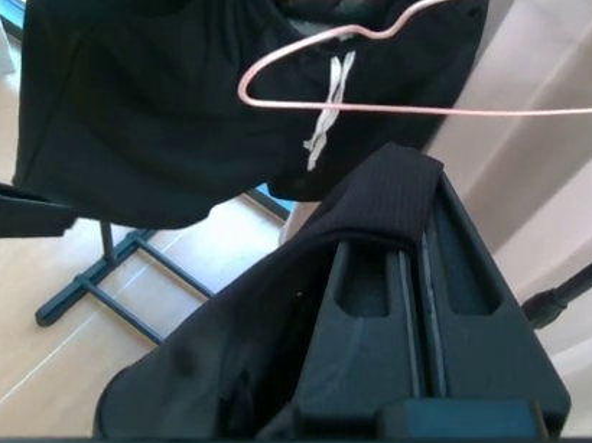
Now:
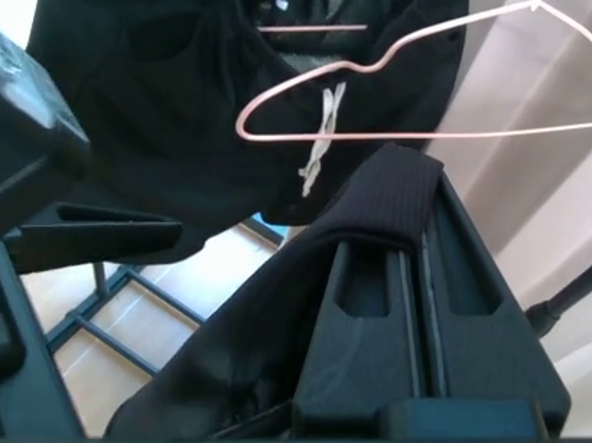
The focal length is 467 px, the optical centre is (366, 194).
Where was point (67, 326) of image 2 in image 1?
[74, 290]
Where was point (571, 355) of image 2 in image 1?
[573, 348]
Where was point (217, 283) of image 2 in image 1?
[224, 254]
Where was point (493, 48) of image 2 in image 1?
[514, 26]
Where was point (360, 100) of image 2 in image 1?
[370, 71]
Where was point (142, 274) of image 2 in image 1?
[150, 242]
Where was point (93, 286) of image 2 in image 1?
[101, 252]
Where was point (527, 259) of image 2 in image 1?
[537, 246]
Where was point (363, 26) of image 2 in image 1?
out of view
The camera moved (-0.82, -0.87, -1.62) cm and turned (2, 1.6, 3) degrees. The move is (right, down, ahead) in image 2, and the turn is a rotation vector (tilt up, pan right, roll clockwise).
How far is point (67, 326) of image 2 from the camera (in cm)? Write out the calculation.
Match in image 1: (74, 290)
Lens distortion: small
Without the rotation = (74, 290) rotated by (-2, -1.6, -3) degrees = (59, 325)
Shift in x = 59 - 67 = -8 px, too small to triangulate
Depth by eye ~ 108.8 cm
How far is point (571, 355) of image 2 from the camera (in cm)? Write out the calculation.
Match in image 1: (573, 348)
Lens distortion: small
Without the rotation = (573, 348) rotated by (-2, -1.6, -3) degrees = (568, 354)
Shift in x = 568 - 571 = -3 px, too small to triangulate
Depth by eye ~ 95.0 cm
